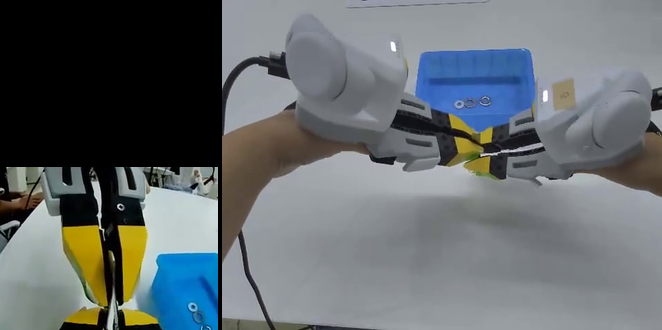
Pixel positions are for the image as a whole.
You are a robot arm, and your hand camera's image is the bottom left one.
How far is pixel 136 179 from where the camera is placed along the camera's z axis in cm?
10.5

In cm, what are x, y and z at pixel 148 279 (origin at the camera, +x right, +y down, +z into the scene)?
(6.1, 4.8, 22.1)

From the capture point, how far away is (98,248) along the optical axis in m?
0.084

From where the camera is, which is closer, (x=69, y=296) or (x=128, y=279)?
(x=128, y=279)

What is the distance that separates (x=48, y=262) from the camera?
0.762 ft

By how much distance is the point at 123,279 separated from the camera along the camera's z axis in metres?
0.086

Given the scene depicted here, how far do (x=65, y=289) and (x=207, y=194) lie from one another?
7.570 ft

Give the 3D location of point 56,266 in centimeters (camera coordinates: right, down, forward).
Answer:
(-8.4, 3.0, 22.6)

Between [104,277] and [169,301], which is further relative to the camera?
[169,301]

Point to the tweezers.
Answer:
(111,312)

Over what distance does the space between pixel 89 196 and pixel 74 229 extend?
2.4 cm

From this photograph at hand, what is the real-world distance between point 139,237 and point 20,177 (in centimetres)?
365.3

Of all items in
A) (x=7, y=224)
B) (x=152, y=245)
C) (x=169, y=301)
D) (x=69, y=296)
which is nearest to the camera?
(x=169, y=301)

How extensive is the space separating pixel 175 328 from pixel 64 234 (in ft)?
0.465

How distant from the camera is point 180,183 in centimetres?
215.2

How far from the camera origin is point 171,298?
147 mm

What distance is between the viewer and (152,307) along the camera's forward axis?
18.0cm

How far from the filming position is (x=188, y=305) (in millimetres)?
176
